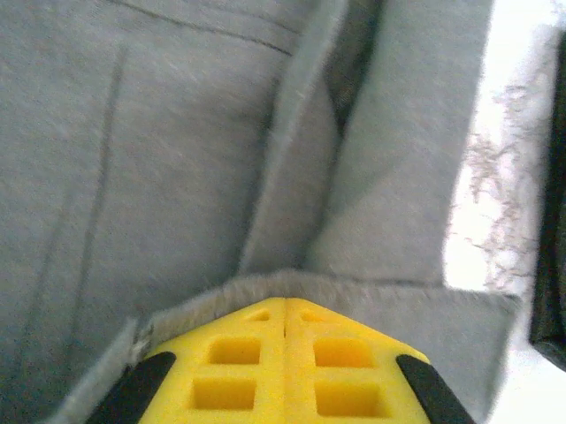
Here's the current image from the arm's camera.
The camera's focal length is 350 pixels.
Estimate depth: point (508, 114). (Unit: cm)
~18.6 cm
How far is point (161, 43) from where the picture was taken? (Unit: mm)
~89 mm
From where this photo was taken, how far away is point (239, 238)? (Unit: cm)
~10.6 cm
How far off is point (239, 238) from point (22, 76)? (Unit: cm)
~6.6 cm
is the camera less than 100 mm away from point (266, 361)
Yes
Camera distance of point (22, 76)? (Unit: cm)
~7.5 cm
